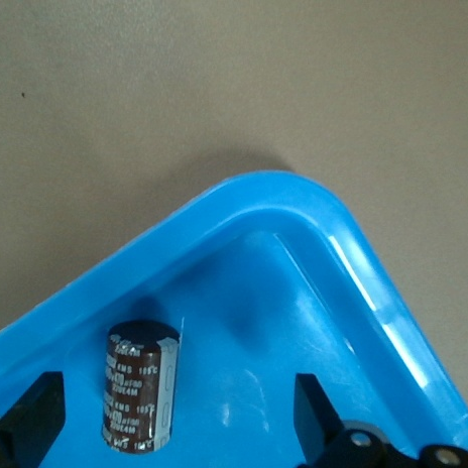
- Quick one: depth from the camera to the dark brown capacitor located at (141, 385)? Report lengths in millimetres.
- The camera is 148mm from the dark brown capacitor located at (141, 385).
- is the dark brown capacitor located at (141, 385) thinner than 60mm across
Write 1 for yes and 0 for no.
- 1
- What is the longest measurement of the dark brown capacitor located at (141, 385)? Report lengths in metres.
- close to 0.05m
